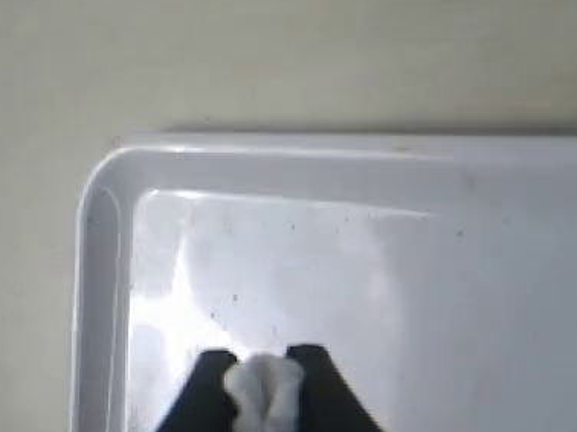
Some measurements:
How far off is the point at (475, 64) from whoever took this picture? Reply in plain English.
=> Estimated at 18.1cm.
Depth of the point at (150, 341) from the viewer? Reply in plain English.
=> 24.5cm or so.
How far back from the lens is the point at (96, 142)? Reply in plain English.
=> Looks like 25.9cm.
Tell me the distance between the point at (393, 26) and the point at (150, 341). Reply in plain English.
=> Around 12.6cm, point to point.
